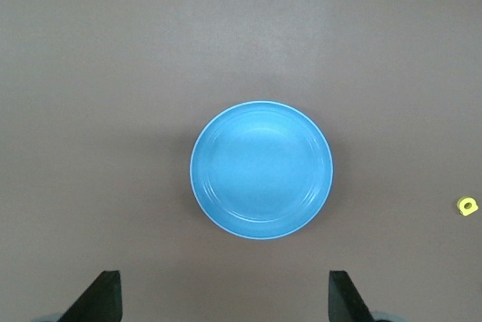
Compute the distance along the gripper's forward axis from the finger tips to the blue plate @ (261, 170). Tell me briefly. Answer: Estimated 0.347 m.
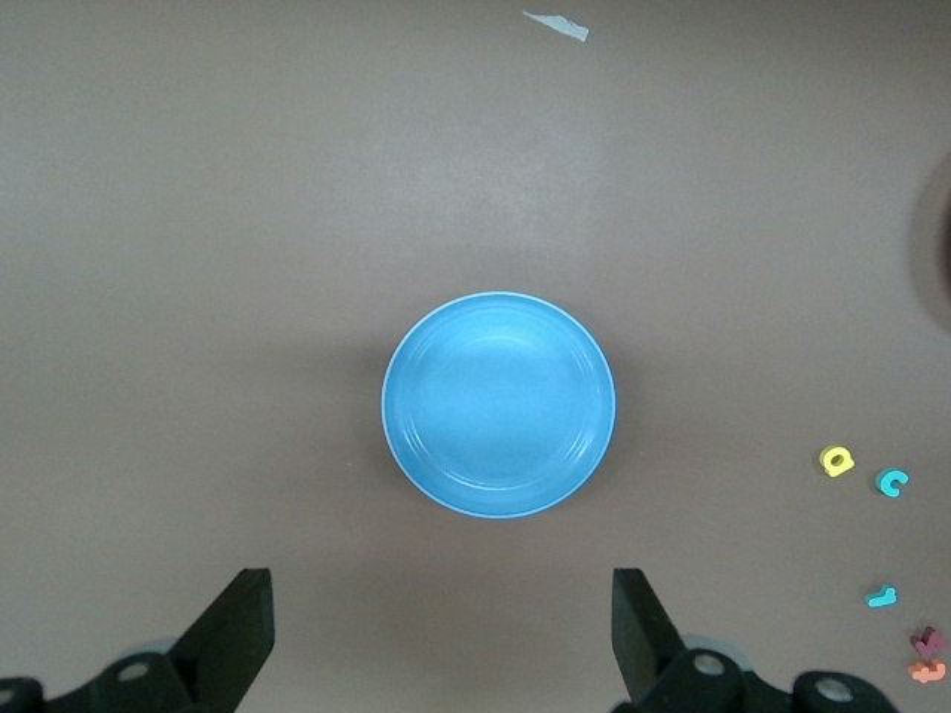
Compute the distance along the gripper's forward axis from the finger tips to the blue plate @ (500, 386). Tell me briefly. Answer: Estimated 0.345 m.
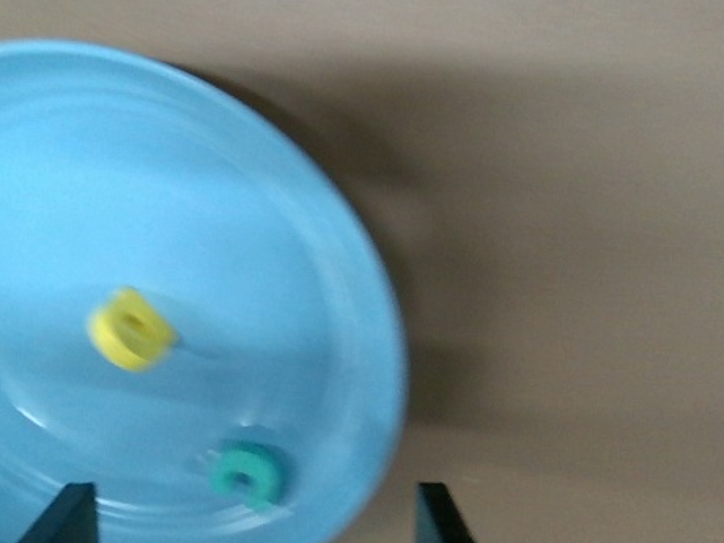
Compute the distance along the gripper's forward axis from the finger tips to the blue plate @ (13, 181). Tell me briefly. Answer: Estimated 0.042 m.
